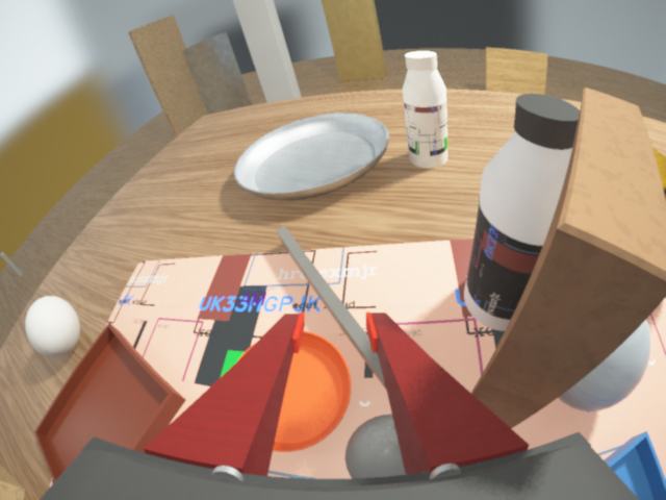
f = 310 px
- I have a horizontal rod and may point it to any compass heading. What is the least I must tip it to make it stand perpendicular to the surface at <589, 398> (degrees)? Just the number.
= 13
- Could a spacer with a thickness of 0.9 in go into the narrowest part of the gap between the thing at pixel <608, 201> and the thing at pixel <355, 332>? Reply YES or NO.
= YES
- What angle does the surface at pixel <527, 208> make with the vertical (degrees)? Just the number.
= 29
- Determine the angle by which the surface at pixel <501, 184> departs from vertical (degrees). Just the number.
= 29
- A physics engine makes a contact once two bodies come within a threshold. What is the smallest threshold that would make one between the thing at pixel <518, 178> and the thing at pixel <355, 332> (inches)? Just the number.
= 2.6
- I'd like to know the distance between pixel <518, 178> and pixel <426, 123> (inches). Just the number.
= 7.5
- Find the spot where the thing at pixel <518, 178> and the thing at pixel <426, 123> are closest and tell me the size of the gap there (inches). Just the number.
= 5.6
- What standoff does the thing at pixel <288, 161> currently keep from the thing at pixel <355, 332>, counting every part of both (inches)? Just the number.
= 1.5
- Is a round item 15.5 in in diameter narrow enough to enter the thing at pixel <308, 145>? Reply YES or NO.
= NO
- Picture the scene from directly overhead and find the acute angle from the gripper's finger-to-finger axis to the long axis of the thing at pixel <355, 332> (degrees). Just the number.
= 60
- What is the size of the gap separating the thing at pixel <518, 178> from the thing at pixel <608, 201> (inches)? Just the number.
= 0.2
